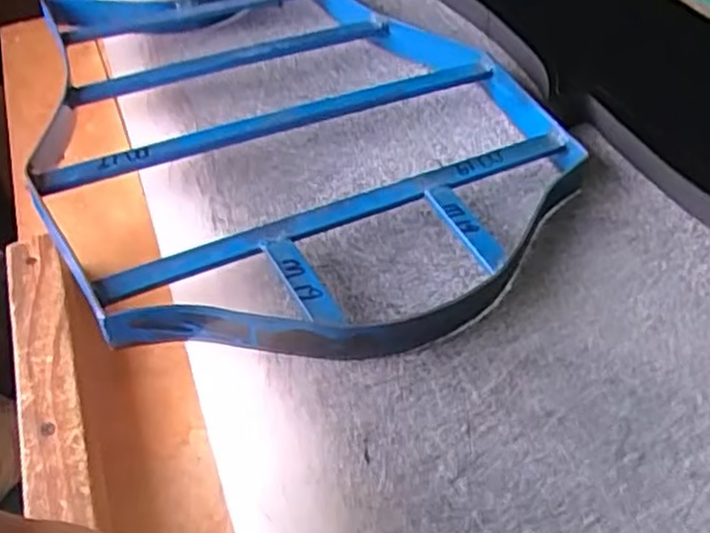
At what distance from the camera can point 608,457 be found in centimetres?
42.0

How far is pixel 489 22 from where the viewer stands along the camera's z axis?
75.2 cm

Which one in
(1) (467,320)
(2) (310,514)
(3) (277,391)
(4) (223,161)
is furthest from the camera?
(4) (223,161)

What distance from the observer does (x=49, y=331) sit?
19.06 inches

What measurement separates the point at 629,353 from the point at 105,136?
50.5cm

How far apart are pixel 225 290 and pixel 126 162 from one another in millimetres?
131

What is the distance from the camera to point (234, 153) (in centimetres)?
59.3

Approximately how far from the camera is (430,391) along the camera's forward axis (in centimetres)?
44.8

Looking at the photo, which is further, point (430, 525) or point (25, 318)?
point (25, 318)

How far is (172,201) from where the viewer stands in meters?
0.56

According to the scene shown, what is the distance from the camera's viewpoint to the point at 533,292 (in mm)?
512

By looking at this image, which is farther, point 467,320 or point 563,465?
point 467,320

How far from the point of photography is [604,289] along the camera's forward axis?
51.7 centimetres

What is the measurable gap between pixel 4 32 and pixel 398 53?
48.6cm

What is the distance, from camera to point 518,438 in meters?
0.43

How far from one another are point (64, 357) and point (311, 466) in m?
0.18

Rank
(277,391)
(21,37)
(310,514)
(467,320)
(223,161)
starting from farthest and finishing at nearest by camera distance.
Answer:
(21,37), (223,161), (467,320), (277,391), (310,514)

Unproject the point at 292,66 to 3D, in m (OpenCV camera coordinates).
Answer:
(-0.060, -0.192, 0.698)

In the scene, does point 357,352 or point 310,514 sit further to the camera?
point 357,352

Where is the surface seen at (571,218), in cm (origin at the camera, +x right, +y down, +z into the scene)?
(16.5, -3.7, 56.9)

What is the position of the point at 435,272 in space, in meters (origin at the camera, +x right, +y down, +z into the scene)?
(0.056, 0.004, 0.519)

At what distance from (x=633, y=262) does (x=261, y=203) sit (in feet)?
0.91

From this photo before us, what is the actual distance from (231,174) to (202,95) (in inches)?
4.88
